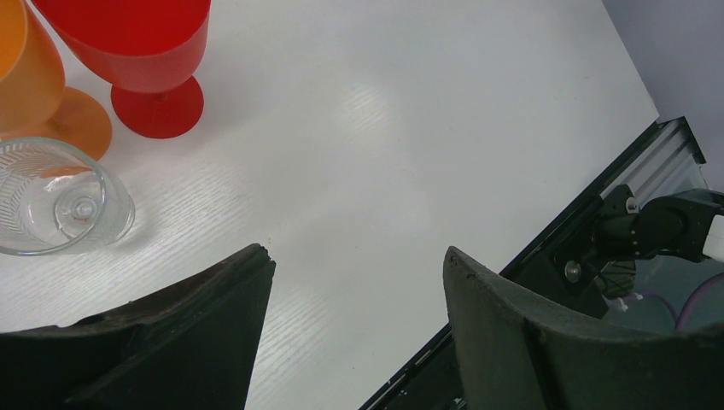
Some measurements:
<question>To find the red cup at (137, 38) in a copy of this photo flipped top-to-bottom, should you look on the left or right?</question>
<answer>Left.</answer>
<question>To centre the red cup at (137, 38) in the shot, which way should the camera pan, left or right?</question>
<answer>Left.</answer>
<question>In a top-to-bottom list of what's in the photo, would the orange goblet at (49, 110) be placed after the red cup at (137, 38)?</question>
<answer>Yes.</answer>
